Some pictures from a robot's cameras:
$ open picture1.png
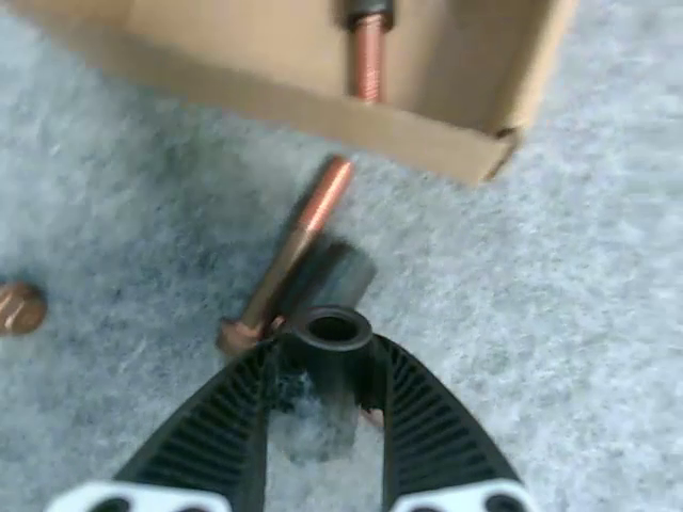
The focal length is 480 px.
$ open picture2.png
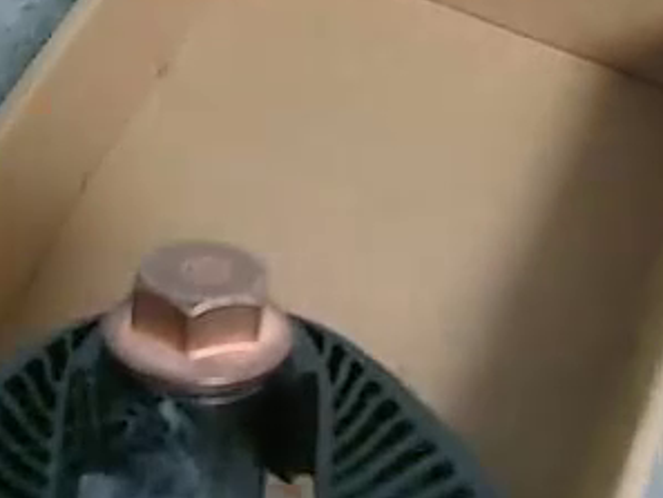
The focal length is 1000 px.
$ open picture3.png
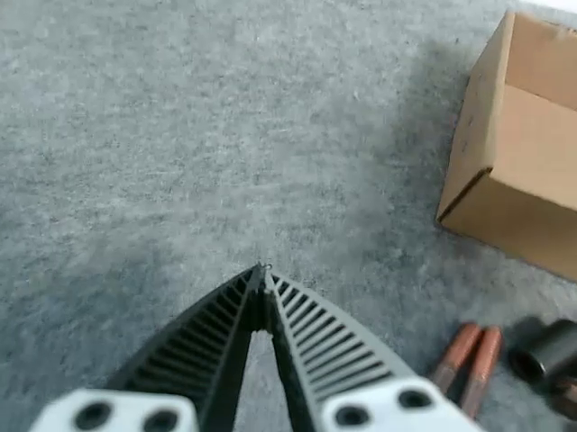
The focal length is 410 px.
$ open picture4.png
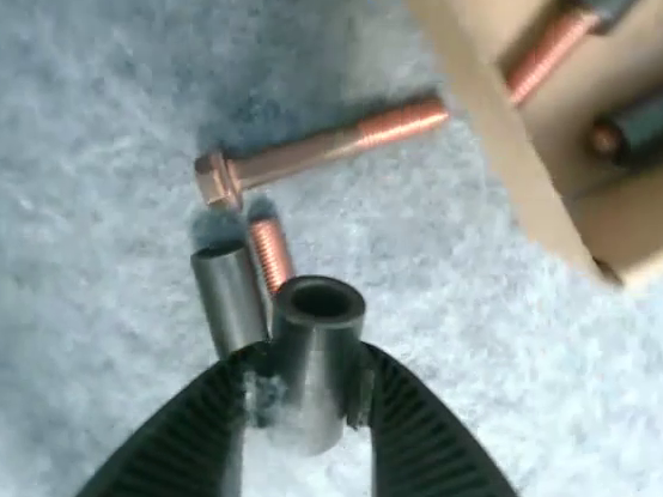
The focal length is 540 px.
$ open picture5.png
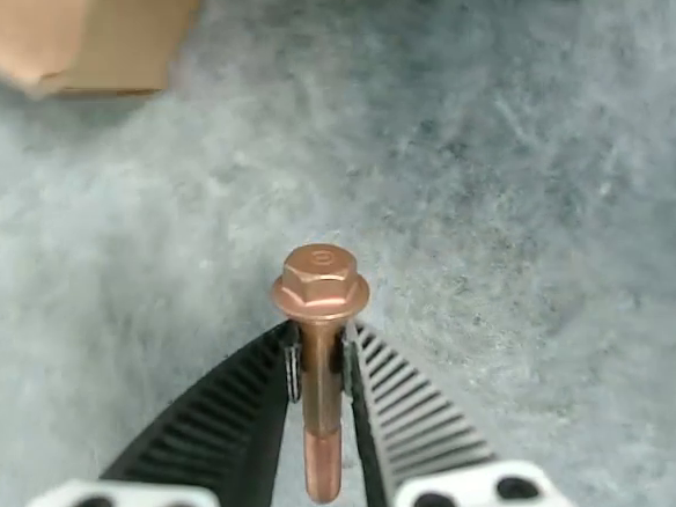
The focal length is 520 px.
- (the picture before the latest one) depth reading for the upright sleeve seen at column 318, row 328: 10.4 centimetres
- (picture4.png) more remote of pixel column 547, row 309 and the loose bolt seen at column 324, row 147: pixel column 547, row 309
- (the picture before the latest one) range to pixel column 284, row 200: 16.9 centimetres
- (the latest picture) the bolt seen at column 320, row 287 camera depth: 11.8 centimetres
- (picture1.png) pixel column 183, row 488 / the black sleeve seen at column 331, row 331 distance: 5.4 centimetres
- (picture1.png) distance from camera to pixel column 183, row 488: 7.6 centimetres
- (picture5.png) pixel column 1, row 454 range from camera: 24.0 centimetres
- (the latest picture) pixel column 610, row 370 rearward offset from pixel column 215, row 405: 5.9 centimetres
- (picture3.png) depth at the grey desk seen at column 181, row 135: 24.3 centimetres
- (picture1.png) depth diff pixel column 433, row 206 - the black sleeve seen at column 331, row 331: 4.0 centimetres
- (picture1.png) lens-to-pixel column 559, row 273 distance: 15.6 centimetres
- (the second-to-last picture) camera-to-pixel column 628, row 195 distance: 15.2 centimetres
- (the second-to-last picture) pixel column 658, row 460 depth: 20.0 centimetres
